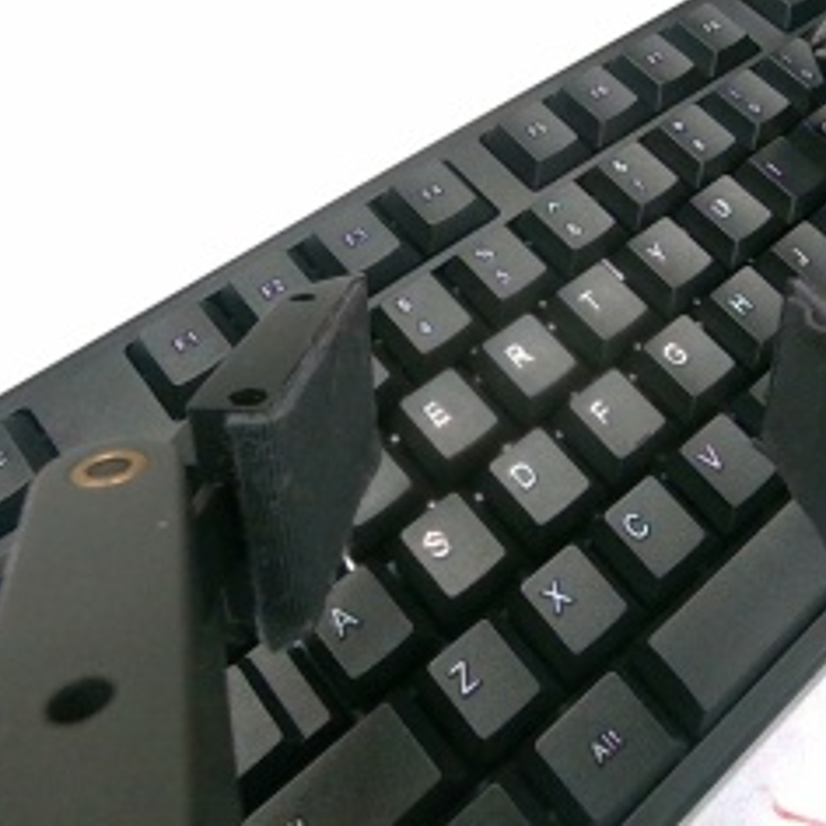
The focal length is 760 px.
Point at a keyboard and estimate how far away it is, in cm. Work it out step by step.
Location: (579, 246)
Edge pixels: (469, 122), (800, 686)
Span in the image = √((800 - 469)² + (686 - 122)²) = 654 px
True span ≈ 13.3 cm
Depth = focal length · true span / span in the image = 760 · 13.3 / 654 = 15.5 cm
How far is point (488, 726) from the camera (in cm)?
11.4
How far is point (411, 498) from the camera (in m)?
0.13
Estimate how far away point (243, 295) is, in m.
0.14
